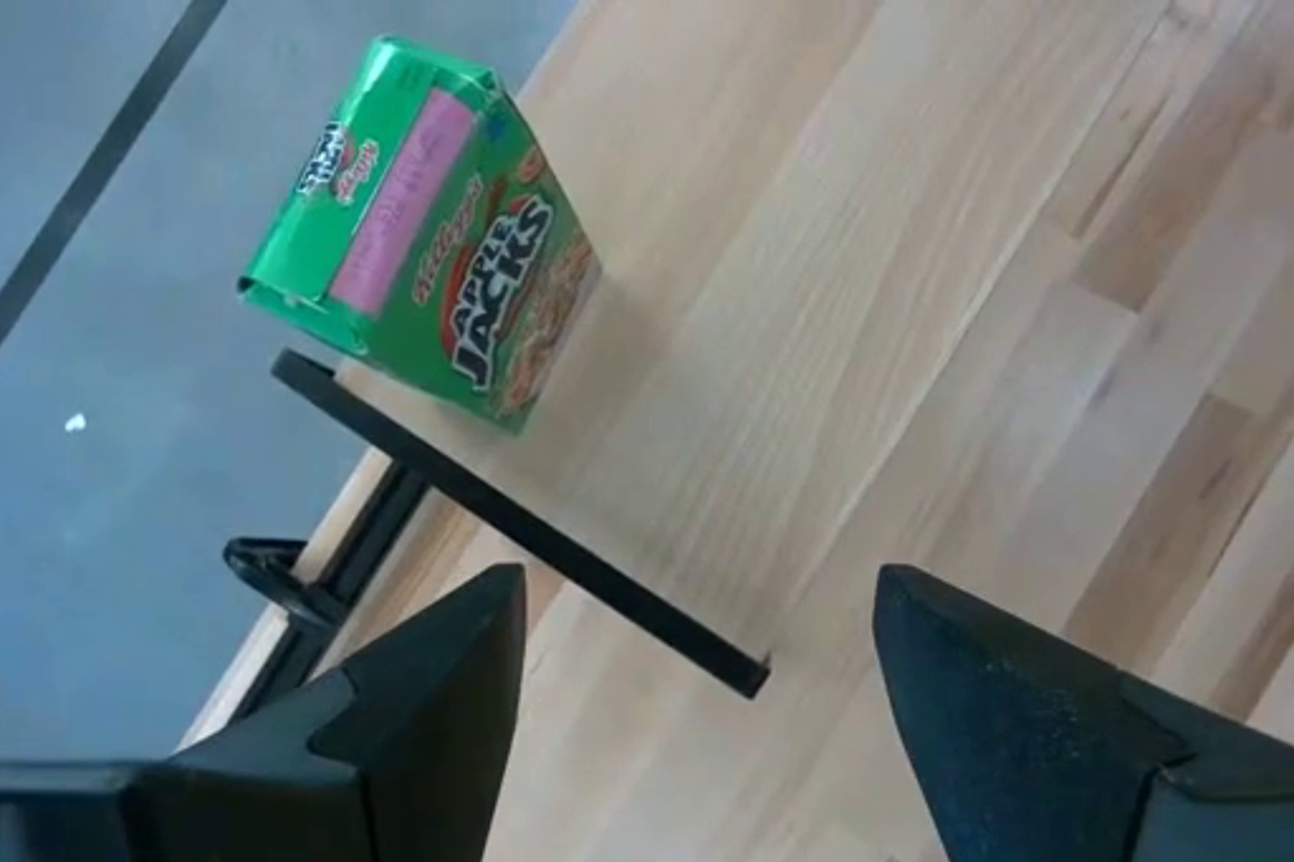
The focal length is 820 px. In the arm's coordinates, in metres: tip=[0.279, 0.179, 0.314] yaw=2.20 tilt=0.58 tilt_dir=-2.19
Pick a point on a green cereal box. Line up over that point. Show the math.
Green cereal box: at (433, 231)
Where the gripper would land: (774, 618)
Error right in the picture ≈ -0.074 m
Error up in the picture ≈ 0.092 m
Picture right, in the arm's axes = (cos(yaw), sin(yaw)) = (cos(2.20), sin(2.20)) = (-0.589, 0.808)
Picture up, in the arm's axes = (-sin(yaw), cos(yaw)) = (-0.808, -0.589)
Move = error right × picture right + error up × picture up = -0.074 × (-0.589, 0.808) + 0.092 × (-0.808, -0.589) = (-0.031, -0.114) m
Goal = tip + move = (0.279, 0.179) + (-0.031, -0.114) = (0.248, 0.065) m
Length of the move = √((-0.031)² + (-0.114)²) = 0.118 m
Lined up already (within 0.02 m)? 0.118 ≥ 0.02, so no
